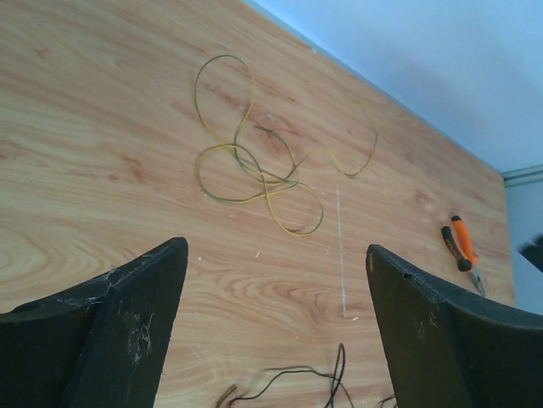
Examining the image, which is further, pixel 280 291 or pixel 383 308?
pixel 280 291

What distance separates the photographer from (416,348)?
0.10m

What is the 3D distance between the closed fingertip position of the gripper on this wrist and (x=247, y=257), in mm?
196

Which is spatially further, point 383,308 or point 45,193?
point 45,193

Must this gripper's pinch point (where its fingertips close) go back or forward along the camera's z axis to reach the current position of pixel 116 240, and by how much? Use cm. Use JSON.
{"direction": "forward", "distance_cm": 12.1}

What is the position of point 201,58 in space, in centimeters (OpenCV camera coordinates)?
(-7.9, -15.7, 34.8)

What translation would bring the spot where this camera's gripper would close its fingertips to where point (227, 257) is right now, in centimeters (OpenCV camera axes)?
(-4.8, 3.1, 17.9)

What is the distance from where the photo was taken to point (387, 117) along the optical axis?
54.0cm

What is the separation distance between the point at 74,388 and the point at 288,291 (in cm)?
30.4

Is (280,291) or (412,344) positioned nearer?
(412,344)

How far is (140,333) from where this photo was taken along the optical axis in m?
0.10

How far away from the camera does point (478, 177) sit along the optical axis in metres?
0.72

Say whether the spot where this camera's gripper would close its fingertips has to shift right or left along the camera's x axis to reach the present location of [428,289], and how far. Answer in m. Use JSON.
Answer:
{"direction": "right", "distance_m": 0.043}

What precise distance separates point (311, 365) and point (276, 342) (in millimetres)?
57

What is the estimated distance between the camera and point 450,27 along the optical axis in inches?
17.22

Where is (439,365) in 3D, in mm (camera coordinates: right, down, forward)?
(40, 39, 81)

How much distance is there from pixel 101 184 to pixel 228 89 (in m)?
0.17

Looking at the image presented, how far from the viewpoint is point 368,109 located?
0.51 m

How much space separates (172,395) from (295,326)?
5.55 inches

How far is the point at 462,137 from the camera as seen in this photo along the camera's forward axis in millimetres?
679

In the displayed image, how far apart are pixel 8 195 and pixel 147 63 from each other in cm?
16.5

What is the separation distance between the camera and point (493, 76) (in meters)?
0.52

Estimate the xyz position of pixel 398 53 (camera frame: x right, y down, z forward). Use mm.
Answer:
(182, -228, 491)

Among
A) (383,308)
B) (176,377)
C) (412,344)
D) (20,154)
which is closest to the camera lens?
(412,344)

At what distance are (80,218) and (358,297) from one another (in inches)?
12.94

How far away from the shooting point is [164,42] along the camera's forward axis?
32.5 centimetres

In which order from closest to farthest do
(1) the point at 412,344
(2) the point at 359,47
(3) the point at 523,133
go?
(1) the point at 412,344
(2) the point at 359,47
(3) the point at 523,133
